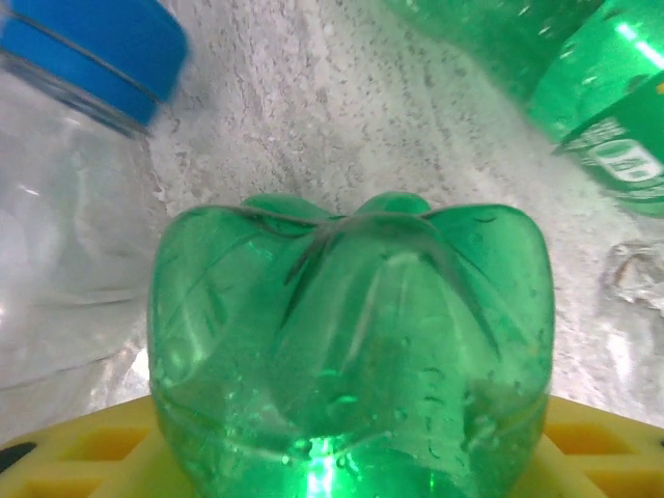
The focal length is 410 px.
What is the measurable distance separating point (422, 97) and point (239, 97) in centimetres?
5.4

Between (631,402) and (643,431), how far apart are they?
0.327 ft

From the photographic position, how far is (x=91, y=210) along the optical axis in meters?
0.11

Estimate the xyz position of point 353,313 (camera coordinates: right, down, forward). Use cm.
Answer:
(0.2, 0.9, 5.8)

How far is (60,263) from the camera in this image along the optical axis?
0.362 feet

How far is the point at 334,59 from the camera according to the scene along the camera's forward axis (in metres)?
0.12

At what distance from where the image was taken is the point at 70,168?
0.356ft

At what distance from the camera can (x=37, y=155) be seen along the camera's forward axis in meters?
0.11

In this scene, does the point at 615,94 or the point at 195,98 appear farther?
the point at 195,98

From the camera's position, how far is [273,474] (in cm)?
5.4

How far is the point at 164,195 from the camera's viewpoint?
0.11 metres

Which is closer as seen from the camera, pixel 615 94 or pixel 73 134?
pixel 615 94

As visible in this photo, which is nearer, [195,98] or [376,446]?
[376,446]

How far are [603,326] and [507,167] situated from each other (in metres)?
0.07

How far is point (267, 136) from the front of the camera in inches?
4.55

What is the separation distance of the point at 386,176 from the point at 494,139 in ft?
0.12

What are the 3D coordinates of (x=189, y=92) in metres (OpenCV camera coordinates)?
(-0.041, -0.043, 0.111)

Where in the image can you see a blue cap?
[94,62]
